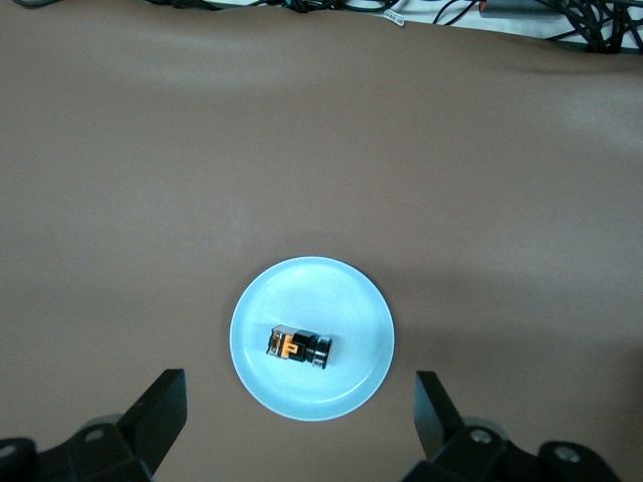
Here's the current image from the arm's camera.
Can you tell how far the point at (401, 198) is from the camera? No need to be exact. Write numbers in words.
four hundred sixty millimetres
Is the point at (63, 204) out past 800 millimetres from the camera?
no
Next, the distance between the point at (401, 198) and the point at (105, 254). No need to be exact. Write numbers in words.
three hundred sixty-two millimetres
Looking at this photo, what's the depth of the point at (397, 263)? No need to be exact. Write numbers in words.
four hundred fifty-eight millimetres
Which one is closer to the lens, the point at (105, 254) or the point at (487, 446), in this image?
the point at (487, 446)
What's the depth of the point at (263, 320) in this frame? No need to be exact. Write numbers in words.
four hundred fifty-seven millimetres
Give the 3D distance separating the point at (277, 251) and the point at (397, 263). No need to be exact. Write numbers in words.
one hundred forty-two millimetres
Checking: how far is the point at (63, 204) from the point at (263, 320)? No need to be exact. Write numbers in words.
two hundred eighty-four millimetres
